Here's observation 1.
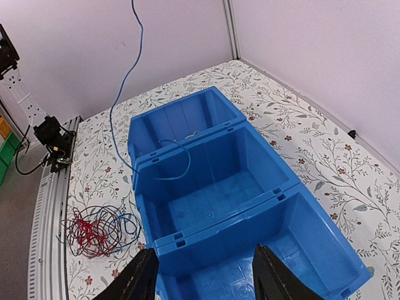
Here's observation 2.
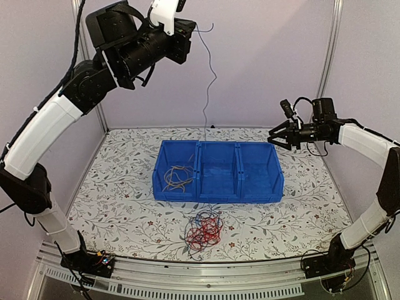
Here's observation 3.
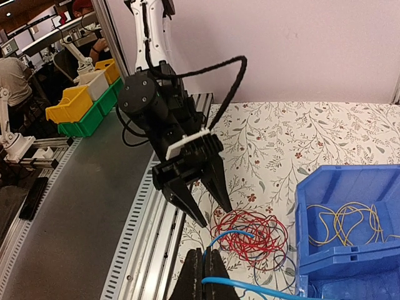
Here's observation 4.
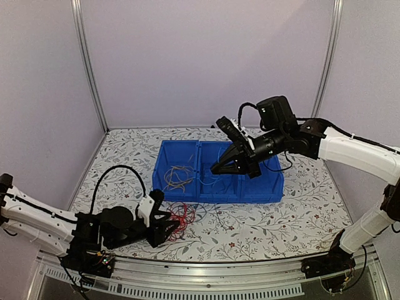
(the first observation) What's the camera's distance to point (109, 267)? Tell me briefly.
The camera is 32.9 cm from point (109, 267).
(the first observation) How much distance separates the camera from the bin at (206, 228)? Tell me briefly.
Somewhere near 24.1 cm.
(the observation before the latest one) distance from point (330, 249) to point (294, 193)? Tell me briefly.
Looks like 16.5 cm.
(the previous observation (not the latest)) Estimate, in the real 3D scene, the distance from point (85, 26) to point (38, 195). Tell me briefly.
roughly 66.2 cm
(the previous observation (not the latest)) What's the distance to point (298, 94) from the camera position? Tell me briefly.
I'd say 67.4 cm.
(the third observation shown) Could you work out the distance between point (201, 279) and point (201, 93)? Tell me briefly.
They're about 73.7 cm apart.
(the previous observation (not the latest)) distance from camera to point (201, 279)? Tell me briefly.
That's 7.0 cm.
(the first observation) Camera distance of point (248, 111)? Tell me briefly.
56.4 cm, roughly.
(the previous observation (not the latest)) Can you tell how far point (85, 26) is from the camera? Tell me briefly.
Its depth is about 67.8 cm.
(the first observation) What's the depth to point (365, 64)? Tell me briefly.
Estimated at 33.3 cm.
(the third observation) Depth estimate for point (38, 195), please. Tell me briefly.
Roughly 53.8 cm.
